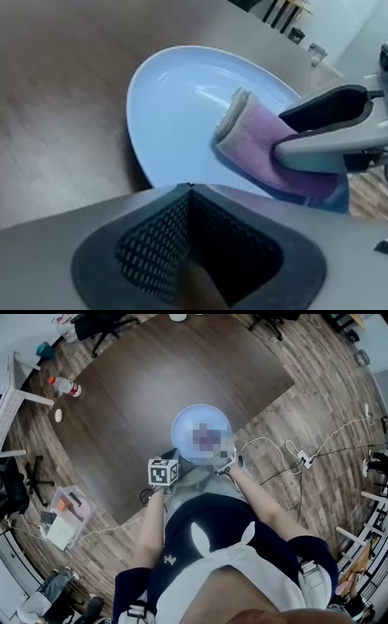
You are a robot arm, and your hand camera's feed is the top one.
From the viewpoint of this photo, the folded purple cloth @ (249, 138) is 0.18 m away.
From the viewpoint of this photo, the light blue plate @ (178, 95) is 0.20 m away.
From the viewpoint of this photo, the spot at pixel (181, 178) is 0.16 m away.
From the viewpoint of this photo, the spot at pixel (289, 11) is 3.44 m away.
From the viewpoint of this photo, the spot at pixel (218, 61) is 0.26 m away.
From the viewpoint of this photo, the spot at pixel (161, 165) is 0.16 m away.
